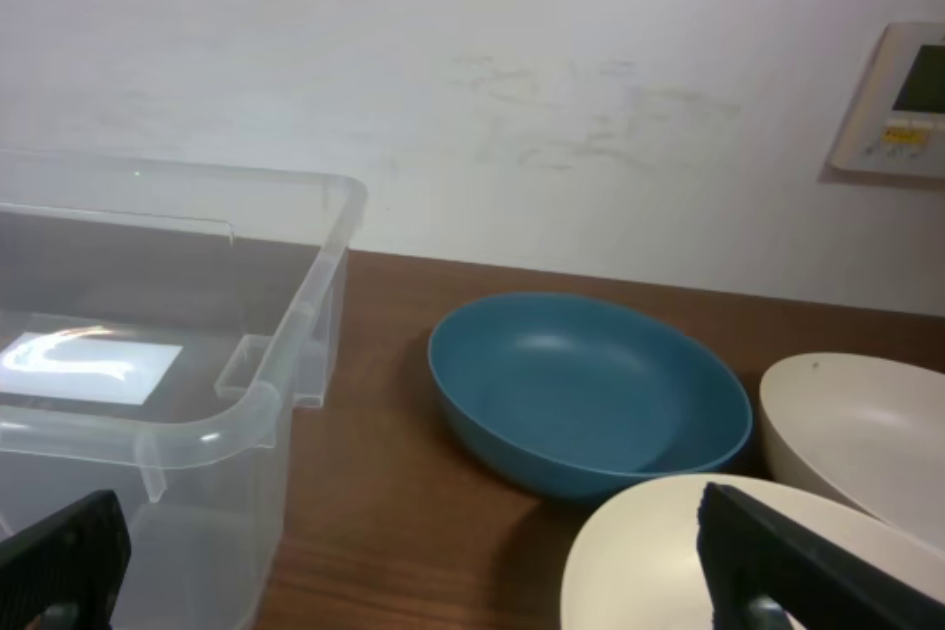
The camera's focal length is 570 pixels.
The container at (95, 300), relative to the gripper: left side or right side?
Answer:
The answer is left.
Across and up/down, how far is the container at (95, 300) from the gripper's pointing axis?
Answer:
Go 0.244m left and 0.106m down.
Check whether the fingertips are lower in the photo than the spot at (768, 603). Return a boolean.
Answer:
False.
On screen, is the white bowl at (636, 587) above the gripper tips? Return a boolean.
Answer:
False.
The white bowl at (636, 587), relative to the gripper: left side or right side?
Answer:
The answer is right.
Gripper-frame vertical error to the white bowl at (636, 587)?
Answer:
The gripper should go 0.153m down.
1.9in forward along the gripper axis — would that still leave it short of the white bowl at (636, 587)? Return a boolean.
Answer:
true
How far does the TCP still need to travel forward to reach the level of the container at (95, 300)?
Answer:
Around 0.340m to go.
